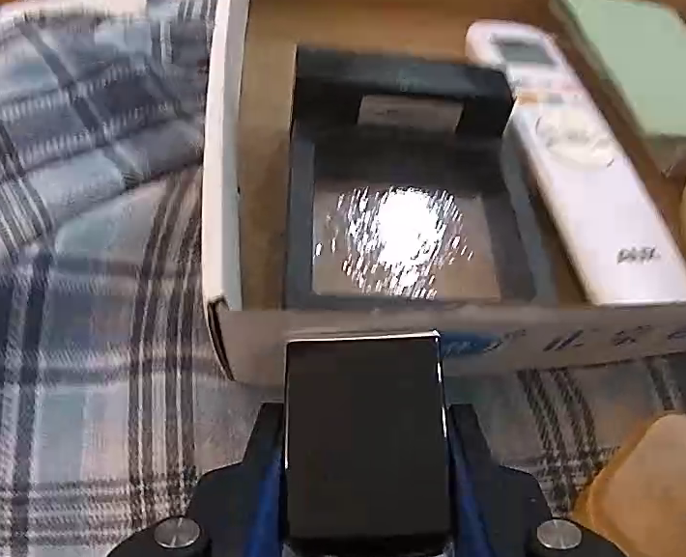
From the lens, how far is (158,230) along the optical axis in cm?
16.6

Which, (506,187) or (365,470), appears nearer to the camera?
(365,470)

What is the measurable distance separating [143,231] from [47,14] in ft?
0.48

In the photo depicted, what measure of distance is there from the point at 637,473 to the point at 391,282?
0.08 meters

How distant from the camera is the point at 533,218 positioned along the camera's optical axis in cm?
16.2

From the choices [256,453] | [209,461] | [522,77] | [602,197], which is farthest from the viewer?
[522,77]

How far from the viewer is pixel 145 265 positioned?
16.0cm

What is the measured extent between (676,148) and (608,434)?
114 millimetres

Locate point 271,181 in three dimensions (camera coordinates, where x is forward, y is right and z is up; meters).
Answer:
(0.179, -0.022, 0.030)

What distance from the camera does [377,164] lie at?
6.85 inches

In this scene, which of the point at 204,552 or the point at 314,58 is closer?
the point at 204,552

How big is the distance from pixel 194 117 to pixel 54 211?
0.06 metres

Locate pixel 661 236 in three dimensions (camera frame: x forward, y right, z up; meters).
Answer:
(0.168, 0.100, 0.013)

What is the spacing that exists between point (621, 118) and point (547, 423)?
5.39 inches

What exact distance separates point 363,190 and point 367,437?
8.3 centimetres

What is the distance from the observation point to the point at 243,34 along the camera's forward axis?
0.21m

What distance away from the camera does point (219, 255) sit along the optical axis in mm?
115

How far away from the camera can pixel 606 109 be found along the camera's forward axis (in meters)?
0.21

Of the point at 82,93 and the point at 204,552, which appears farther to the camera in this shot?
the point at 82,93

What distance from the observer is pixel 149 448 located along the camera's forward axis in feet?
0.43

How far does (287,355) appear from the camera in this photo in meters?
0.11

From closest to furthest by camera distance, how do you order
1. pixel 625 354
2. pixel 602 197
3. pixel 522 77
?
1. pixel 625 354
2. pixel 602 197
3. pixel 522 77

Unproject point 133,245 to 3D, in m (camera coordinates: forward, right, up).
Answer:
(0.161, -0.059, 0.009)
